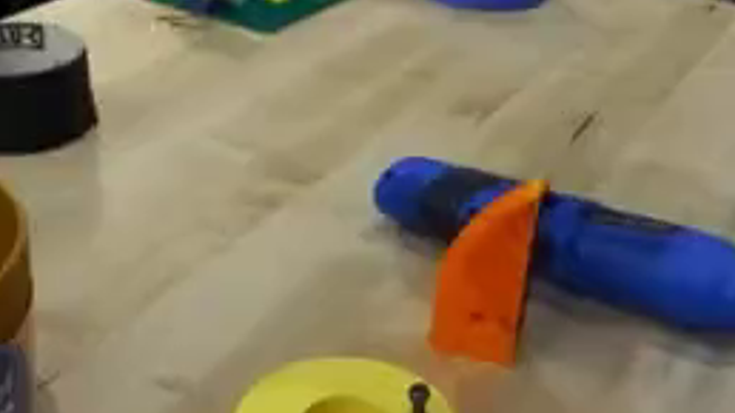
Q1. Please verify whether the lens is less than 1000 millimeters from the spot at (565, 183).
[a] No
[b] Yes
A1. b

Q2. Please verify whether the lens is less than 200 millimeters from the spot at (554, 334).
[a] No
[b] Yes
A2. a

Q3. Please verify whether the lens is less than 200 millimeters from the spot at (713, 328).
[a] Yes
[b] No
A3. b

